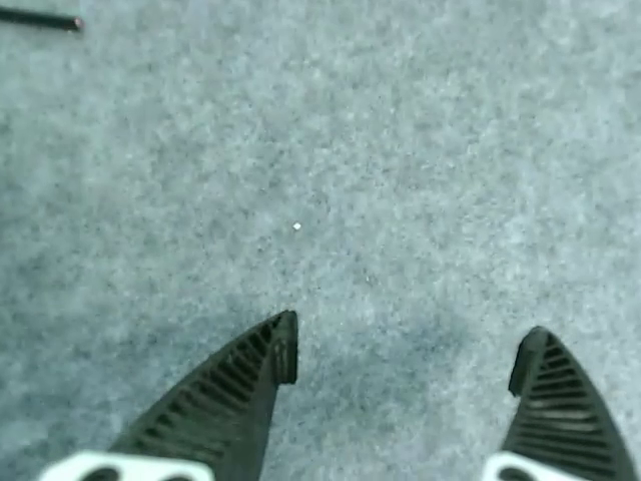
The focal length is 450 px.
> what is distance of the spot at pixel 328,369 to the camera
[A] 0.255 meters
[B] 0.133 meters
B
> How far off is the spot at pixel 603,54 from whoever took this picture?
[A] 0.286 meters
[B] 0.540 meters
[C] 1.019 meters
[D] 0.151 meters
D
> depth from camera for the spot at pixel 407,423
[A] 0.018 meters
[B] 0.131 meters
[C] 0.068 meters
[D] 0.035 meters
B
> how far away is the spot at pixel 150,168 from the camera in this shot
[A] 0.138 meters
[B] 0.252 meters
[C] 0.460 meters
A
